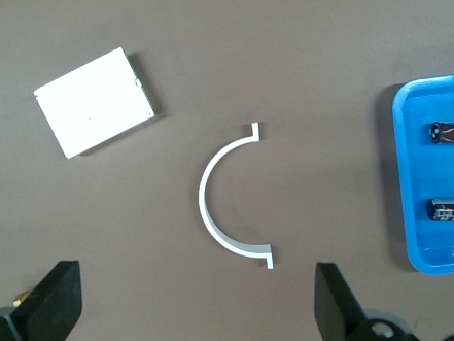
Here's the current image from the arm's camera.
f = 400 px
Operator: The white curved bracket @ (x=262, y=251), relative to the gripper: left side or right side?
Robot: right
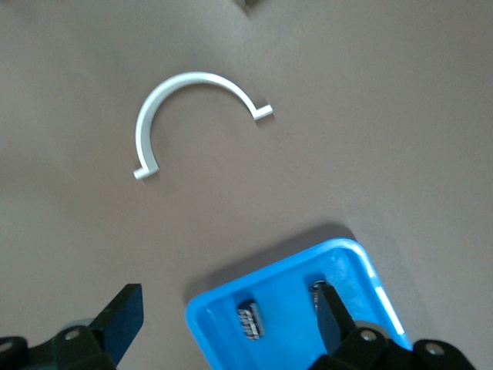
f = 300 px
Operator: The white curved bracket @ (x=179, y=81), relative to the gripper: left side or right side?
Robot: left
